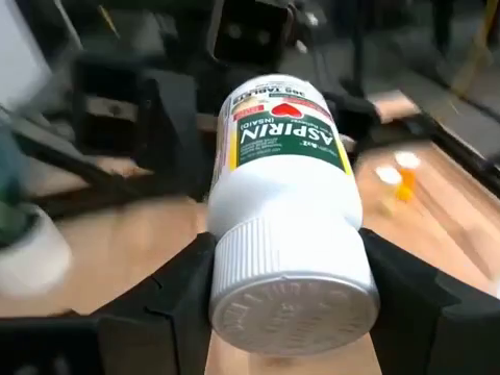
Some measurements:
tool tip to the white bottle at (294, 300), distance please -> 1.3 inches.
